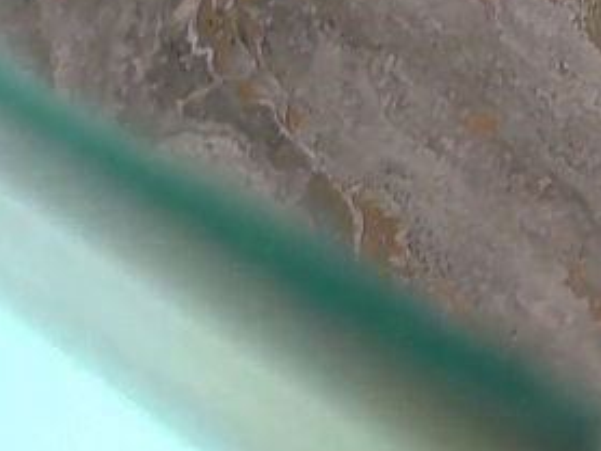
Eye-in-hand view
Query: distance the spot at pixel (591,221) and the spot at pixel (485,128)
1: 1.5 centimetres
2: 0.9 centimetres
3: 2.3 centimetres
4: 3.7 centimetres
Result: 4: 3.7 centimetres
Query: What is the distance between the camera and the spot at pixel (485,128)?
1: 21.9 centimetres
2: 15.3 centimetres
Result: 1: 21.9 centimetres
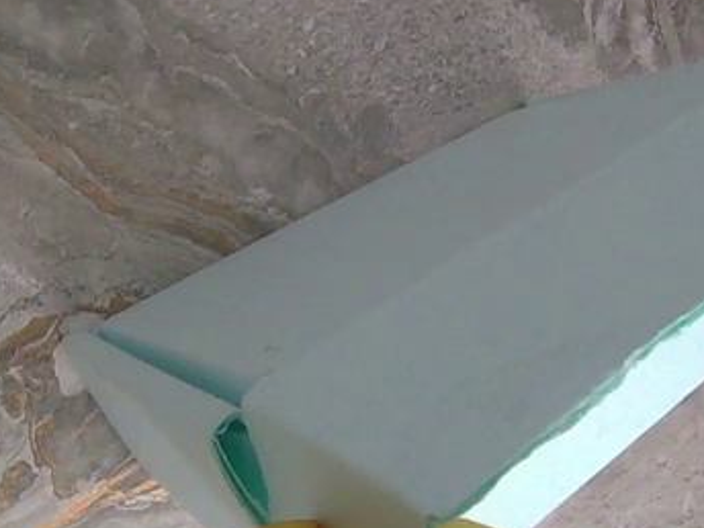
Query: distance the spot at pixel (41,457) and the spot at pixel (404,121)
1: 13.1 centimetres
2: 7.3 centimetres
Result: 1: 13.1 centimetres
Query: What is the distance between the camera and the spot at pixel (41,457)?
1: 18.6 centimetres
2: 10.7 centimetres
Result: 1: 18.6 centimetres
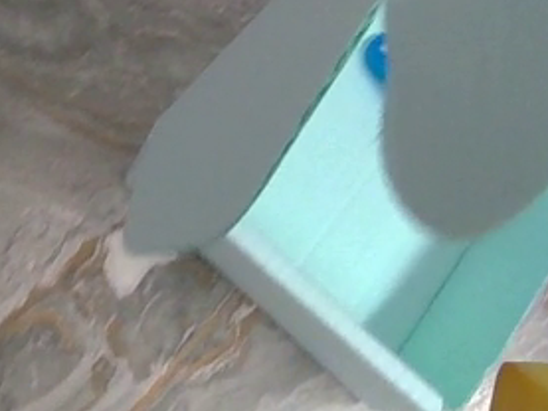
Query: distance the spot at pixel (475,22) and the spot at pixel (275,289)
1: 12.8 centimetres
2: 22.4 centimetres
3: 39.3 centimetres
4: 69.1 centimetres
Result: 1: 12.8 centimetres
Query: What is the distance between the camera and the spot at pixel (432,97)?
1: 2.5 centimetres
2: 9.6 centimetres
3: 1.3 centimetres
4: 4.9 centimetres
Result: 2: 9.6 centimetres
